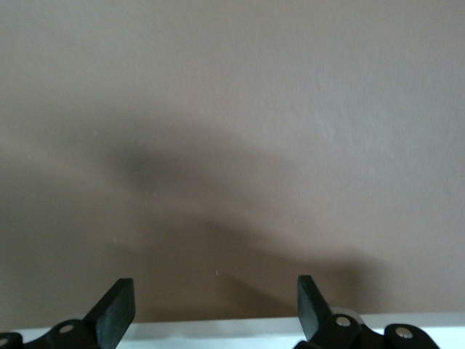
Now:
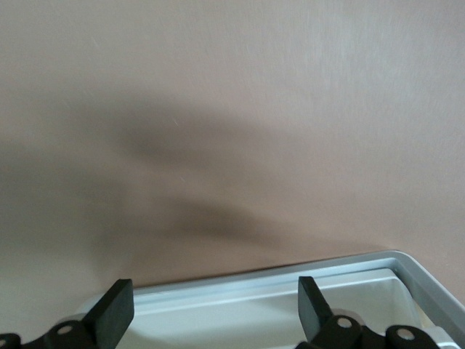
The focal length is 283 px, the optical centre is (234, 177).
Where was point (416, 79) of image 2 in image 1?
[448, 271]
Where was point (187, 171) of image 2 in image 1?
[219, 318]
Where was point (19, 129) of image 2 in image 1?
[64, 255]
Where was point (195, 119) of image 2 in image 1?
[236, 274]
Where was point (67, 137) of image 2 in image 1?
[109, 270]
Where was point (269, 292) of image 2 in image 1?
out of view
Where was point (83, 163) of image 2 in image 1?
hidden
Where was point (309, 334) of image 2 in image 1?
on the gripper
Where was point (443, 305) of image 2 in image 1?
out of view
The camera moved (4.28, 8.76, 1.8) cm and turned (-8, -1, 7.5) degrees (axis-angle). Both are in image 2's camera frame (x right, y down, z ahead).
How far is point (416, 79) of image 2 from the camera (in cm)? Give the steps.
Same point in image 1: (448, 271)
Lens distortion: small
Corrected for the turn = (448, 271) rotated by (8, 1, -7.5) degrees = (457, 202)
Shift in y = 202 − 79 = 123 px
Pixels from centre = 202 − 177 = 25 px
Depth = (focal length × move down − pixels from centre × move ahead) ÷ shift = (283 × 8.76 − 25 × 1.8) ÷ 123 = (2479.08 − 45) ÷ 123 = 2434.08 ÷ 123 = 19.8 cm
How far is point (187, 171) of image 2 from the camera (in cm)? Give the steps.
Same point in image 1: (219, 318)
Lens distortion: small
Corrected for the turn = (219, 318) rotated by (8, 1, -7.5) degrees = (240, 272)
Shift in y = 272 − 171 = 101 px
Pixels from centre = 272 − 177 = 95 px
Depth = (focal length × move down − pixels from centre × move ahead) ÷ shift = (283 × 8.76 − 95 × 1.8) ÷ 101 = (2479.08 − 171) ÷ 101 = 2308.08 ÷ 101 = 22.9 cm
